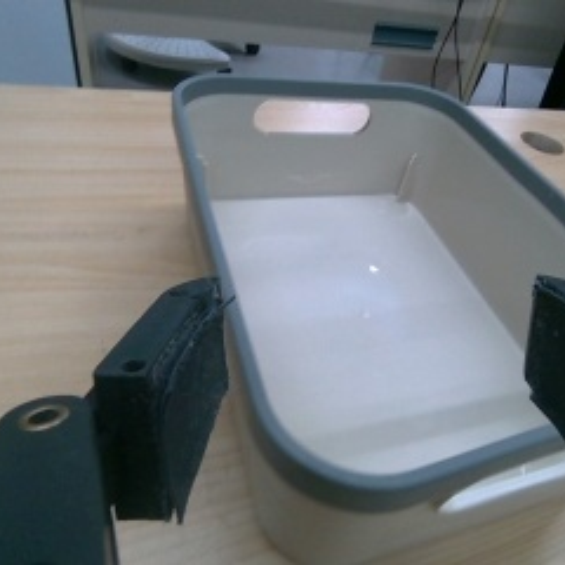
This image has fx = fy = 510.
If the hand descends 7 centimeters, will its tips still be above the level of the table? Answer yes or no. yes
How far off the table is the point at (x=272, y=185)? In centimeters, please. 1.5
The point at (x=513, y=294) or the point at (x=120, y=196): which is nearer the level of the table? point at (x=120, y=196)
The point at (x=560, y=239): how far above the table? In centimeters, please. 7.1
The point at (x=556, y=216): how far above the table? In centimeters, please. 7.9
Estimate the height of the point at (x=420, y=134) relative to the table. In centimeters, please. 6.0
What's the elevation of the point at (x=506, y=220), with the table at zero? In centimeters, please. 5.6
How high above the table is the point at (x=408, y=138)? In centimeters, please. 5.4
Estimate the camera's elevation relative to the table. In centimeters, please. 21.3
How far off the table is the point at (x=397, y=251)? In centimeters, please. 0.0
